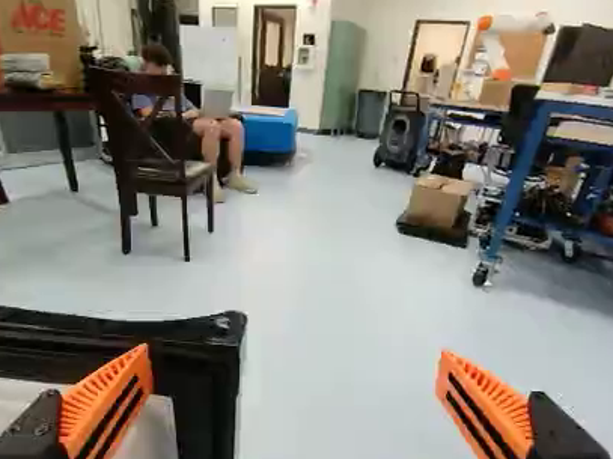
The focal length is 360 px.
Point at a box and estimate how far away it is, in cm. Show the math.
Location: (437, 202)
Opposite edges: (412, 196), (462, 207)
Size in the image = √((462 - 412)² + (207 - 196)²) = 51 px
True size ≈ 37.5 cm
Depth = focal length · true size / size in the image = 360 · 37.5 / 51 = 264.7 cm
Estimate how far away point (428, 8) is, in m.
6.495
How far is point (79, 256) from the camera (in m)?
1.947
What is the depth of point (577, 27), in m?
5.399
